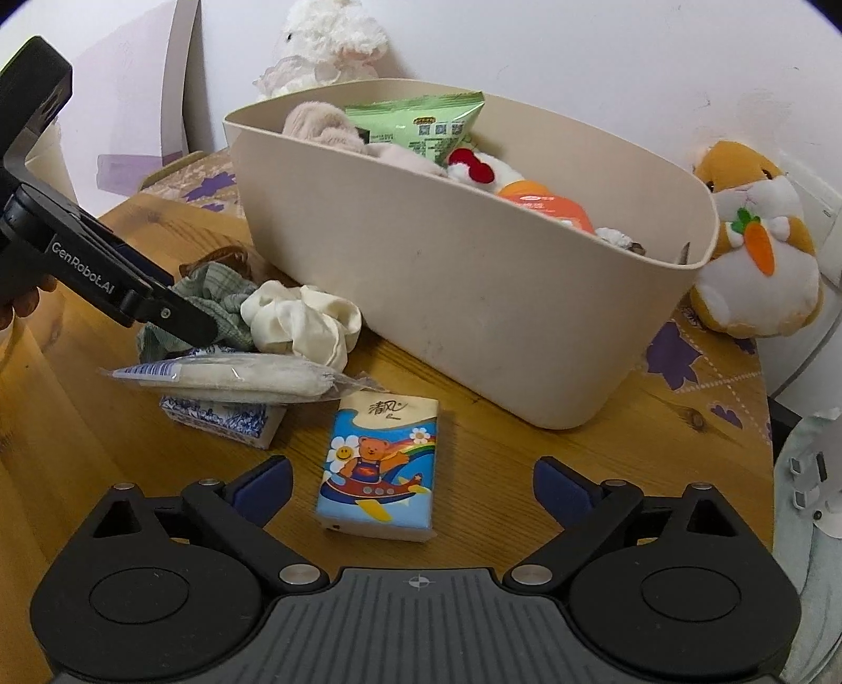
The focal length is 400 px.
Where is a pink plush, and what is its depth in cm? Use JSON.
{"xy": [326, 127], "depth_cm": 16.1}
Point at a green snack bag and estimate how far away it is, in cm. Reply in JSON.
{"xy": [427, 123], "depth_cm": 25.0}
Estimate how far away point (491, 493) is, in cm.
17.3
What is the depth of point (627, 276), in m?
0.105
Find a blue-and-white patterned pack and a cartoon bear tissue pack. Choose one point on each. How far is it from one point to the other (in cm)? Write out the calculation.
Blue-and-white patterned pack: pixel (221, 421), depth: about 16.6 cm
Cartoon bear tissue pack: pixel (378, 468), depth: about 15.5 cm
Gap across the image: about 7.7 cm
Depth gap = 16.6 - 15.5 = 1.1 cm
Total distance = sqrt(gap across the image^2 + depth gap^2) = sqrt(7.7^2 + 1.1^2) = 7.8 cm
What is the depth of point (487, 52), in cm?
28.5
